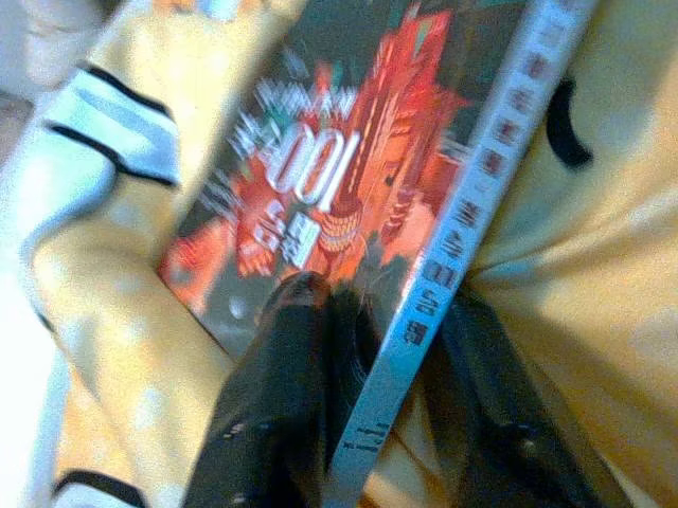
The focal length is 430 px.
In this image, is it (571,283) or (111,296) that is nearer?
(571,283)

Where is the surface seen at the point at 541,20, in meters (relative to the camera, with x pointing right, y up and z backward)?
(0.035, 0.039, -0.073)

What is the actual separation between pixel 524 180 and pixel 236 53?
0.136 m

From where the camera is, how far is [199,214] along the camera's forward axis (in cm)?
16.4

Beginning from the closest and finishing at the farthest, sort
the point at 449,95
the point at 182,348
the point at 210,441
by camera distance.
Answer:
the point at 210,441 → the point at 449,95 → the point at 182,348

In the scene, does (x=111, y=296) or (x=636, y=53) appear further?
(x=111, y=296)

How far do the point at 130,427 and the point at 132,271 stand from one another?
6.6 centimetres

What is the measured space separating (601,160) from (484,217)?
25mm

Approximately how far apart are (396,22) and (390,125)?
32 millimetres

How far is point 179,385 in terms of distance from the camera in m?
0.115

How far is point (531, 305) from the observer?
0.082m

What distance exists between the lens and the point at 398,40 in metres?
0.110

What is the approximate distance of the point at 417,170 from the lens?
0.085 meters

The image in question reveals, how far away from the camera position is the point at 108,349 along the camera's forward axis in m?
0.132

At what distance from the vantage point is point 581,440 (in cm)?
6.1

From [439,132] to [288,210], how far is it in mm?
62

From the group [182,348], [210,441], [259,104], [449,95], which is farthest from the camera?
[259,104]

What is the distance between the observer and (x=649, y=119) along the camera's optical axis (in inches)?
2.94

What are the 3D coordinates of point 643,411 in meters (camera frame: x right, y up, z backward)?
(0.054, -0.029, -0.075)

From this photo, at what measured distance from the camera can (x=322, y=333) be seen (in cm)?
7.2

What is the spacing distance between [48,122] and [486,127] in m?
0.210

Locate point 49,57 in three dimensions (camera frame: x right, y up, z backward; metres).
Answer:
(-0.609, 0.397, -0.886)
